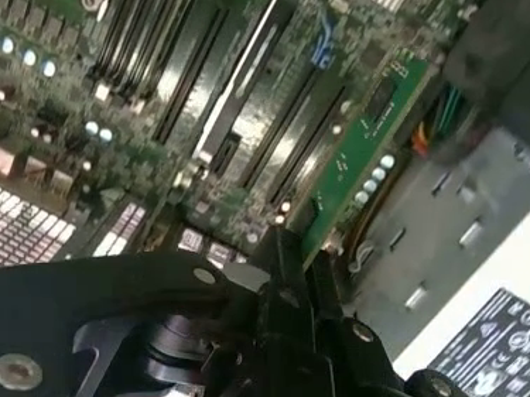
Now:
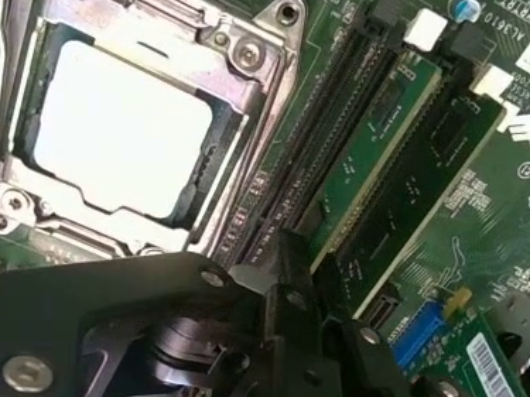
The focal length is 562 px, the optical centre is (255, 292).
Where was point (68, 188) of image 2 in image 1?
out of view
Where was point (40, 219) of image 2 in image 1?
out of view
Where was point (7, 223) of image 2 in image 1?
out of view
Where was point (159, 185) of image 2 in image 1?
out of view
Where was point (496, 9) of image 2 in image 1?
out of view
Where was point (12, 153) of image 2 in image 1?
out of view
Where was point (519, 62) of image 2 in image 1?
out of view
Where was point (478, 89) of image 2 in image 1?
out of view
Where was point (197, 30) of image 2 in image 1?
out of view
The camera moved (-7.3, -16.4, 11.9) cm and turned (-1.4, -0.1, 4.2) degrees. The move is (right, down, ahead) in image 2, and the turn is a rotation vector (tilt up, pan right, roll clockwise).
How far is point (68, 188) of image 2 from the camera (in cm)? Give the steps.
Same point in image 1: out of view, so can't triangulate
Estimated depth ≈ 16.5 cm
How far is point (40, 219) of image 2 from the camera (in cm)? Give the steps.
Same point in image 1: out of view, so can't triangulate
Estimated depth ≈ 17.4 cm
